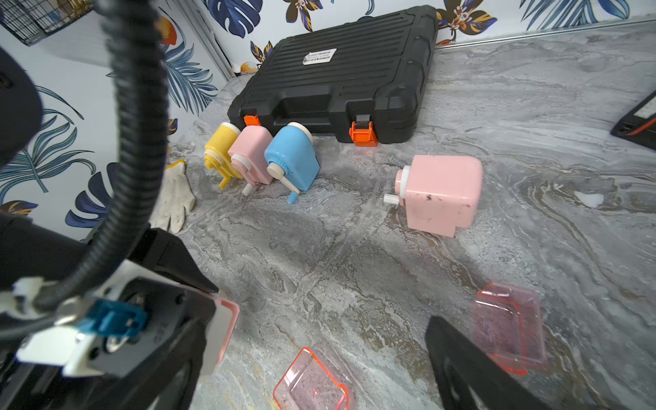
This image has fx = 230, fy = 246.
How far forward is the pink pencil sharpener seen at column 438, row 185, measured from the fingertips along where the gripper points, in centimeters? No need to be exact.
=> 14 centimeters
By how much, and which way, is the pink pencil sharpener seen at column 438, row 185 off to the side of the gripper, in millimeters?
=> 114 millimeters to the right
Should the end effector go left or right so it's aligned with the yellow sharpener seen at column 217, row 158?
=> Left
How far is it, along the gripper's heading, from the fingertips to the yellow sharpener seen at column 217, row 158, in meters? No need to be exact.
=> 0.33 meters
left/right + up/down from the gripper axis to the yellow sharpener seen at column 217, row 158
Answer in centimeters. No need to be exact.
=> 18 centimeters to the left and 3 centimeters down
